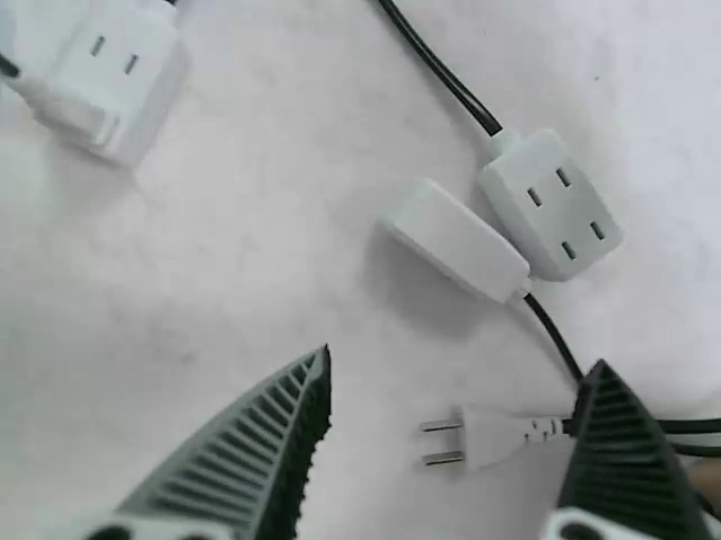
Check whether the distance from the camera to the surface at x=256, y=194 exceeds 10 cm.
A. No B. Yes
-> B
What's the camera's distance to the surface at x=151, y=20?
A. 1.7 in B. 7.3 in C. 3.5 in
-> B
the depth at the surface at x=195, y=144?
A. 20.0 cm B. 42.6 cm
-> A
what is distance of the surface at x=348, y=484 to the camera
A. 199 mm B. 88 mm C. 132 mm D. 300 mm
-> A
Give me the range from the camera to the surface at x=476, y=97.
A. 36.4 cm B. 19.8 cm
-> B
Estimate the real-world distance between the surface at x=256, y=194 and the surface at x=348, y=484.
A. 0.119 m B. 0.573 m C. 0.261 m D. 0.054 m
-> A
